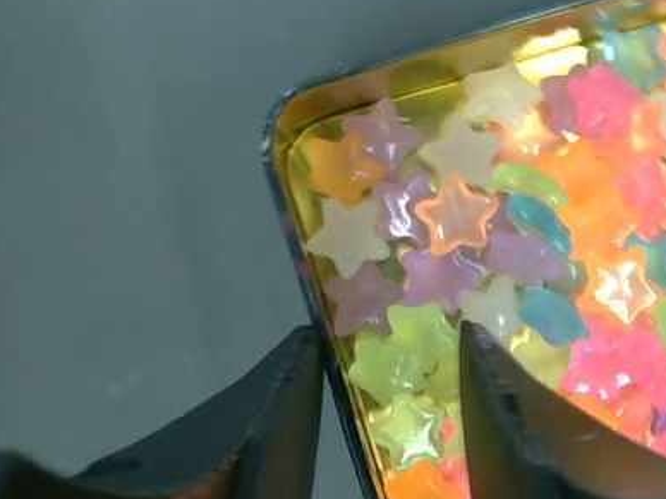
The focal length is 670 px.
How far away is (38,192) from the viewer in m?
0.192

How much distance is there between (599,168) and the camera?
0.570ft

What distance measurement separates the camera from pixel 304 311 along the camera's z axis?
7.56 inches

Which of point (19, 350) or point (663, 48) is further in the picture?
point (19, 350)

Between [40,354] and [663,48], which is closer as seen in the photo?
[663,48]

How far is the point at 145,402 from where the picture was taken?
7.68 inches

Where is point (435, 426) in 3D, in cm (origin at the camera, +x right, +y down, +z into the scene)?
(2.8, 4.9, 18.4)

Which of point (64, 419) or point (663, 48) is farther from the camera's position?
point (64, 419)

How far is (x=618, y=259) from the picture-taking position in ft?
0.576

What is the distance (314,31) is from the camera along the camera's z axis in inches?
7.37

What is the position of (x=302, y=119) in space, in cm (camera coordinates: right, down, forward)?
(-0.7, -3.3, 17.3)

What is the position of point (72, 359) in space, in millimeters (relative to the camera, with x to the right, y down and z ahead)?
(-73, 31, 195)

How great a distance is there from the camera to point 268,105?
0.189 meters

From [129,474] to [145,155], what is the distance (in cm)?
13.3

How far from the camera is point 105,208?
0.630ft

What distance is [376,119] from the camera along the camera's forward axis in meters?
0.181

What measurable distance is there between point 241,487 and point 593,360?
0.134 meters

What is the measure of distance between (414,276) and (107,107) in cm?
9.7

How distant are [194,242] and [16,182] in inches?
2.04

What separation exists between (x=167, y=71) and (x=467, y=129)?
0.084 m

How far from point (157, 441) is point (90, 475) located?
0.037ft
